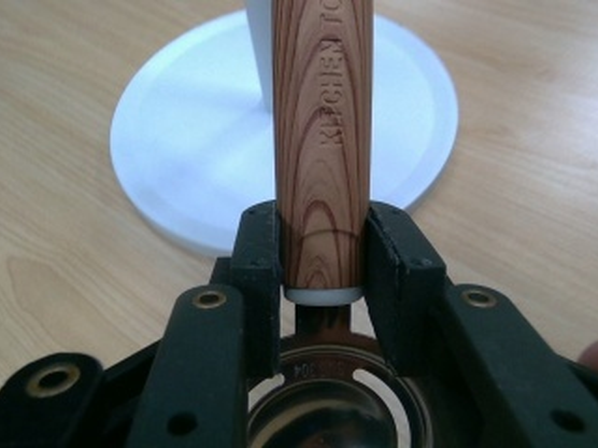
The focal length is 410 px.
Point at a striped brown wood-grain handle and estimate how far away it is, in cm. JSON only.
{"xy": [322, 36], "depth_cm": 9.0}
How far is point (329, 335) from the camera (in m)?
0.09
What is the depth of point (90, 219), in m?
0.23
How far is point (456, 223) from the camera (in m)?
0.21
